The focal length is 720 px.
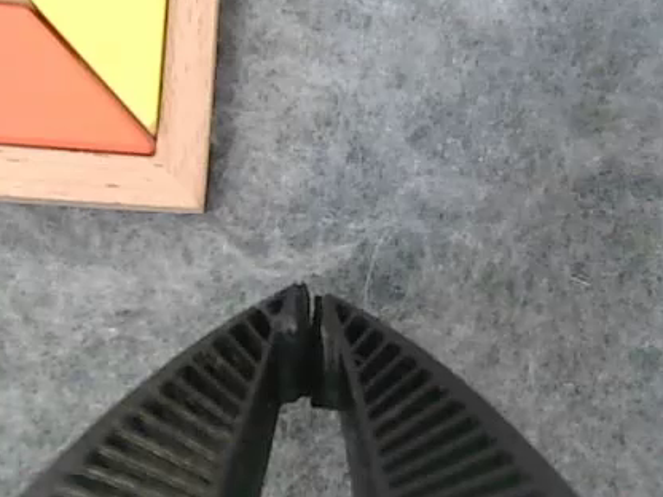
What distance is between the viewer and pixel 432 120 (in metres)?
0.148

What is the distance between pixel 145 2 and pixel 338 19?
38 millimetres

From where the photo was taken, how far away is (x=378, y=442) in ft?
0.312

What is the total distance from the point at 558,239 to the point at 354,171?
4.5cm

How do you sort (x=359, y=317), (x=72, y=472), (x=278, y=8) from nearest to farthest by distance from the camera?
1. (x=72, y=472)
2. (x=359, y=317)
3. (x=278, y=8)

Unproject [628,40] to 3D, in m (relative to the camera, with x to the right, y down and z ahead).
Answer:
(0.066, -0.046, 0.156)

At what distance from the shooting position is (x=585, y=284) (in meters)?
0.151

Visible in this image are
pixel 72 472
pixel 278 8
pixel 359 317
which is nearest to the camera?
pixel 72 472

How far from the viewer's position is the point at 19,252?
0.441ft

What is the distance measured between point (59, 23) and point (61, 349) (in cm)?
6.0

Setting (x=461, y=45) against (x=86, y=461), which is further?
(x=461, y=45)

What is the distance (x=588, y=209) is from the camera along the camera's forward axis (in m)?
0.152

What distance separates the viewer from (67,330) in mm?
135

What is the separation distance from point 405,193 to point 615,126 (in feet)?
0.163

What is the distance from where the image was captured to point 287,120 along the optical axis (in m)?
0.143

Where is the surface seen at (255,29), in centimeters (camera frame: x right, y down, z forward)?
(-1.5, -4.4, 14.3)

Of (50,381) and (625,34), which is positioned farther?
(625,34)

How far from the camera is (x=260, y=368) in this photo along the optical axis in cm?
10.9

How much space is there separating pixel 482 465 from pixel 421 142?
0.245 feet

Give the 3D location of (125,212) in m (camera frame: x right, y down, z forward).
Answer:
(-0.039, -0.007, 0.138)

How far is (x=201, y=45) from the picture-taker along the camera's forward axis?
13.8 cm

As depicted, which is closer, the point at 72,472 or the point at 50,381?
the point at 72,472
